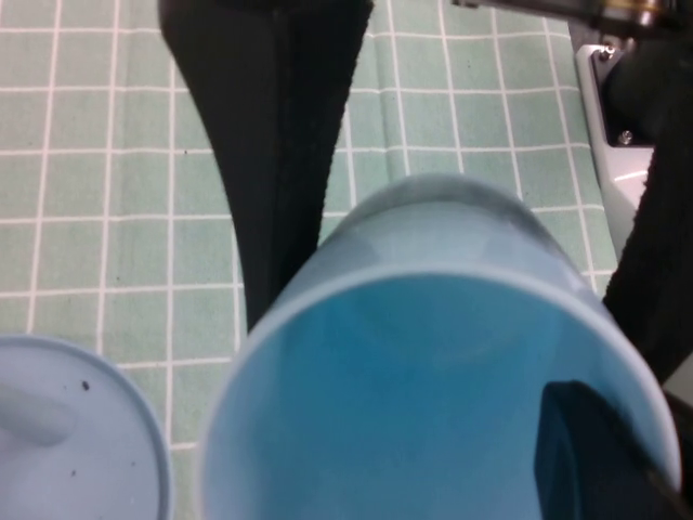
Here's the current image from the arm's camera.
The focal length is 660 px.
<question>Depth ordering question: pixel (231, 269) in front of pixel (526, 482) relative to the camera? (yes/no)</question>
<answer>No</answer>
<question>Would pixel (136, 163) be more than 70 cm from the camera in this shot? (yes/no)</question>
<answer>No</answer>
<question>Is it pixel (57, 445) or pixel (453, 437) that's closer to the camera?</question>
<answer>pixel (453, 437)</answer>
<question>How far into the scene is pixel (127, 420), counting from the camera (cm)? Leave out the unit.</question>
<answer>37.0</answer>
<question>If you stretched a string from pixel (160, 355) straight to pixel (127, 420), how long would it be (cm)? Leave out the unit.</question>
<answer>4.0</answer>
<question>Find the depth of pixel (160, 355). (Unit: cm) Leave out the unit.</question>
<answer>38.7</answer>
<question>Calculate the distance from pixel (57, 445) to pixel (526, 482). (Unit: cm) Leave out the unit.</question>
<answer>30.2</answer>
<question>Between pixel (453, 437) and pixel (231, 269), how far is it (cm)? Leave out the unit.</question>
<answer>27.9</answer>
